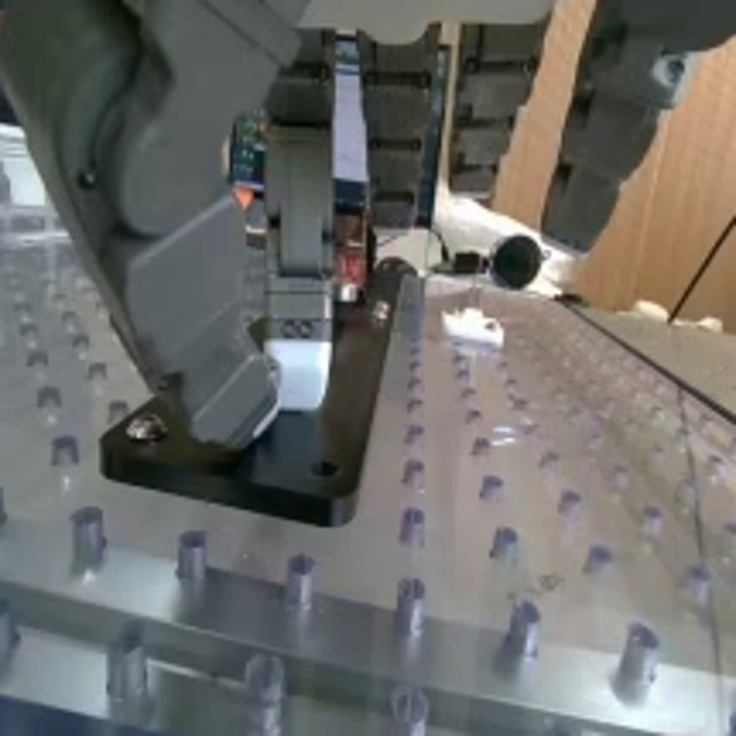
What's the distance to the black plate located at x=272, y=470 from the camera position? Answer in cm. Number only.
12
What's the distance to the spot at x=474, y=426 from the camera position? Answer in cm. Number only.
19
What's the distance to the spot at x=641, y=196 from the camera position? Answer in cm. Number only.
261
What's the distance to the spot at x=652, y=159 from the camera position? Answer in cm. Number only.
259
What's the distance to the spot at x=556, y=282 from the camera position? Answer in cm. Number only.
125
What's the distance to the spot at x=234, y=672 from the camera position? Answer in cm. Number only.
8
depth from camera for the spot at x=597, y=248
Answer in cm. Number only.
264
